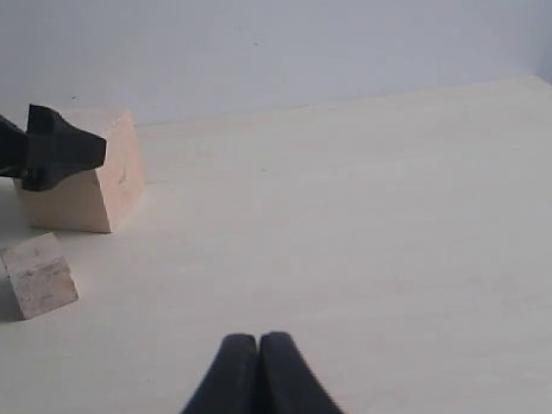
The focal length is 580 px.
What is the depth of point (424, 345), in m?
0.358
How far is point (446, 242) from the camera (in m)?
0.443
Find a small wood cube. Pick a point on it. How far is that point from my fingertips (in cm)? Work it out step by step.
Where the fingertips would meet: pixel (258, 378), depth ≈ 12.0 cm
Small wood cube: pixel (39, 273), depth ≈ 39.0 cm
Ahead = object depth − fingertip depth = 39.0 − 12.0 = 27.0 cm
Right of the fingertips ≈ -14.1 cm
Down from the fingertips ≈ 0.6 cm
Distance = √(ahead² + right² + down²) = √(27.0² + (-14.1)² + 0.6²) = 30.5 cm
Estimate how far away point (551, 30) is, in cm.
67.4
